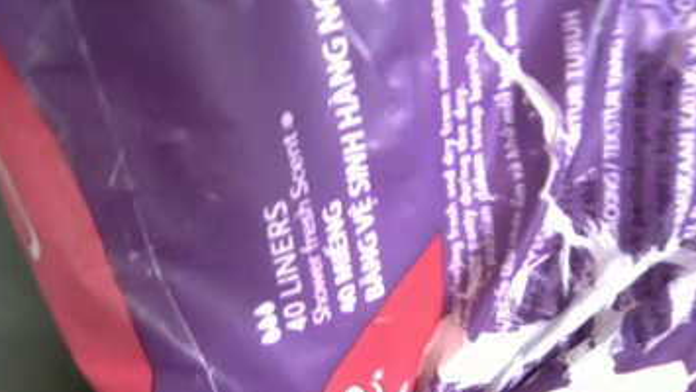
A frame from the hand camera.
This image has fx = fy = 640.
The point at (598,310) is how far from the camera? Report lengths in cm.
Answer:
I'd say 10.4 cm.
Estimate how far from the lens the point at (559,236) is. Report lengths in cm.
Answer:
Approximately 9.9 cm.
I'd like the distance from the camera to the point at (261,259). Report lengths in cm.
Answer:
6.9 cm, roughly.
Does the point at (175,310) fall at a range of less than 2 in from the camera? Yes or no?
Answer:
No.
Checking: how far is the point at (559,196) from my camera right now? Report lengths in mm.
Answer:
99 mm from the camera.
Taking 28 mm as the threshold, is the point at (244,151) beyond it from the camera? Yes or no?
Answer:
Yes.
